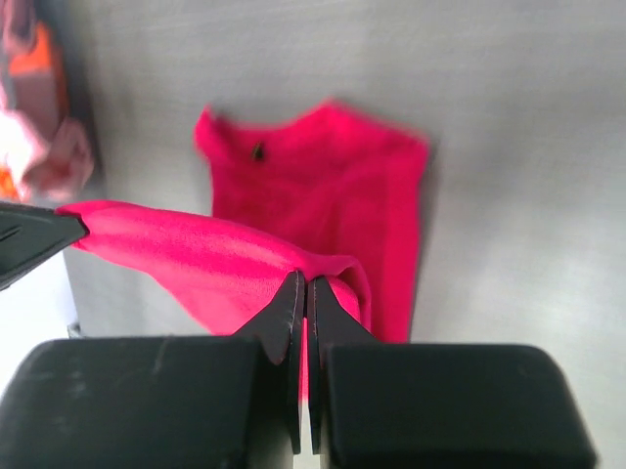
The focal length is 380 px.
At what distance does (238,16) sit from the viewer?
0.274 m

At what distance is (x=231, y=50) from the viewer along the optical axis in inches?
11.32

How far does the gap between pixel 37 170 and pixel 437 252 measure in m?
0.431

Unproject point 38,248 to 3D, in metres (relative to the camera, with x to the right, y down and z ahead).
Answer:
(-0.174, 0.009, 0.239)

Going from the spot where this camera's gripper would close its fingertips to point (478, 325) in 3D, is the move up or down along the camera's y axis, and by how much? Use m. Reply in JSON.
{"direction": "down", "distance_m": 0.037}

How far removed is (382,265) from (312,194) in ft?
0.221

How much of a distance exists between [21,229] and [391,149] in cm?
23.3

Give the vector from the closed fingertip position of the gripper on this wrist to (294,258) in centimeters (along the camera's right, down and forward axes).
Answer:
(-0.5, -0.8, 0.3)

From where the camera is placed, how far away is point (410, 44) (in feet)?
0.681

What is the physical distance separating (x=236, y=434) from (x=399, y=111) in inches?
8.52

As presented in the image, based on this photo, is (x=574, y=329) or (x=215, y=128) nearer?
(x=574, y=329)

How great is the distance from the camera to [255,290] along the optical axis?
0.179 meters

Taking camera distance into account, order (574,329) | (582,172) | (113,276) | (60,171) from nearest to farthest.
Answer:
(582,172) → (574,329) → (60,171) → (113,276)

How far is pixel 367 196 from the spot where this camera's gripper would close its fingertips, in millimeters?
103

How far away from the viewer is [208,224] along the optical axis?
0.626ft

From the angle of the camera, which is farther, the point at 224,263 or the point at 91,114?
the point at 91,114

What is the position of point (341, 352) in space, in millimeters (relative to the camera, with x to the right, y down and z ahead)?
(3, 11, 36)

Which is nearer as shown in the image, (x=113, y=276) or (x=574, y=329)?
(x=574, y=329)

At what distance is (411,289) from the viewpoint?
0.804 ft

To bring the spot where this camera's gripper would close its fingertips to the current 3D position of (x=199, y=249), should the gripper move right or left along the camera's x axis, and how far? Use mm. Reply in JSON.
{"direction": "left", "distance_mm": 56}

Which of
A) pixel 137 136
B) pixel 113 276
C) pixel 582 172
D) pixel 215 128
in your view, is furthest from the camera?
pixel 113 276

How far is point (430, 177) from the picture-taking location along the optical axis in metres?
0.222

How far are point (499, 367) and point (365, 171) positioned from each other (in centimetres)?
20.5

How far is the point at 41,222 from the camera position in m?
0.238

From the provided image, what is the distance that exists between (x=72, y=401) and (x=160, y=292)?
1.540 feet

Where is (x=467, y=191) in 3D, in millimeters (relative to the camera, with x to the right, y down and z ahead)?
(85, -23, 212)

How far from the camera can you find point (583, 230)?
7.21 inches
